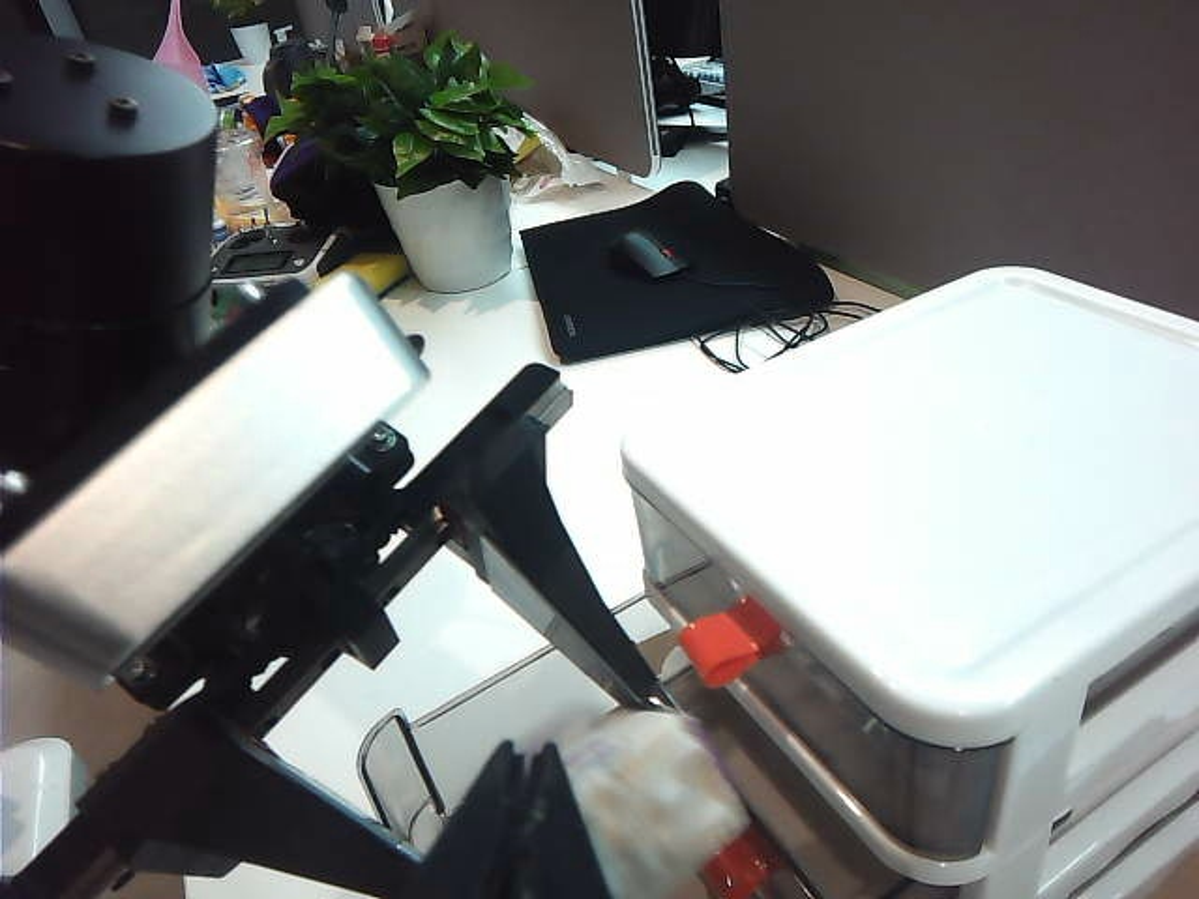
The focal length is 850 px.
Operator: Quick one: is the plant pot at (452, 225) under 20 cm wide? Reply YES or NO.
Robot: YES
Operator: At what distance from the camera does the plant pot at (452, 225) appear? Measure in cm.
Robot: 94.1
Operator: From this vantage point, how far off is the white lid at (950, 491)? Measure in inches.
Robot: 8.1
